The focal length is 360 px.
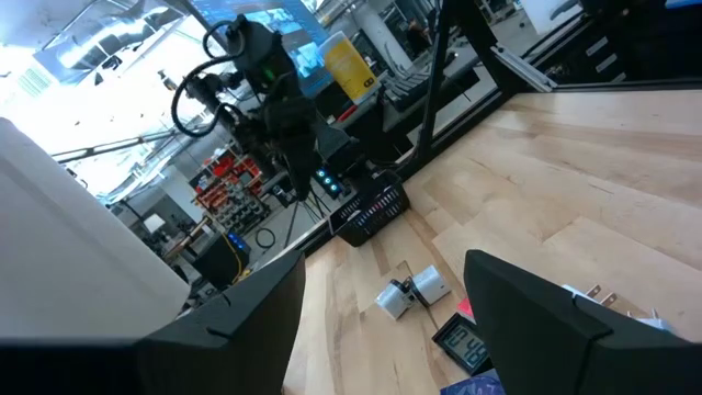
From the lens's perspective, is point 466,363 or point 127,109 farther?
point 127,109

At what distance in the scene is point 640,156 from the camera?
345 millimetres

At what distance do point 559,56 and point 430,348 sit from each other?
660 mm

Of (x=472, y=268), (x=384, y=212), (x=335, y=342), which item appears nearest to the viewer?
(x=472, y=268)

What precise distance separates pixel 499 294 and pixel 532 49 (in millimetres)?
834

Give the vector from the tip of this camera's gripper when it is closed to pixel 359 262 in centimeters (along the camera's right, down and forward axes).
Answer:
(-0.2, 8.2, 47.5)

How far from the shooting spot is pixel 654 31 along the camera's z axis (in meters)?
0.68

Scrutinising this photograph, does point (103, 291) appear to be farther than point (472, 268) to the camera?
Yes

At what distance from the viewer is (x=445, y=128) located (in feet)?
2.52

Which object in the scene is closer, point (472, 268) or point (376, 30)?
point (472, 268)

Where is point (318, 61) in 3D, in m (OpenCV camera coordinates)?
(-0.120, -0.471, 1.199)

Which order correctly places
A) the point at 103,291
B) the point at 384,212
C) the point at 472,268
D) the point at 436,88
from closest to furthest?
1. the point at 472,268
2. the point at 103,291
3. the point at 384,212
4. the point at 436,88

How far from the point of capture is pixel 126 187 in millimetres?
3774

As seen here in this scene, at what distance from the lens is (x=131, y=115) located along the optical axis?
3666 millimetres

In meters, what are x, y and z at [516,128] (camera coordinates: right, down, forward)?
(0.270, -0.120, 0.589)

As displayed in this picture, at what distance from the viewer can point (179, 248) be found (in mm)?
3966

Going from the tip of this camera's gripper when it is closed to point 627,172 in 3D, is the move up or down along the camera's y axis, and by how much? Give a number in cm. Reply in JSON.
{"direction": "up", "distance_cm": 4.6}

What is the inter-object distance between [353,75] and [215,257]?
331.8 cm

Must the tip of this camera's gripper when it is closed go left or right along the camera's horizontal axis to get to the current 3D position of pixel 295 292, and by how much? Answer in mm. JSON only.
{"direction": "left", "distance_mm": 25}

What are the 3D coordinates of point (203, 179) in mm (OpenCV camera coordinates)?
(-1690, -244, 3977)

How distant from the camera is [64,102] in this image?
11.218ft

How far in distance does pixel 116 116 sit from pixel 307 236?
376.5 cm

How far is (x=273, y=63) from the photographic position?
46.1 cm

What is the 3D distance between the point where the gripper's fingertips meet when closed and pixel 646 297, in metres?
0.23

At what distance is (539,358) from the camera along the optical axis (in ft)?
0.23

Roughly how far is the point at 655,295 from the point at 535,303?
23.3cm

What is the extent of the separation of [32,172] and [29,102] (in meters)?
4.16
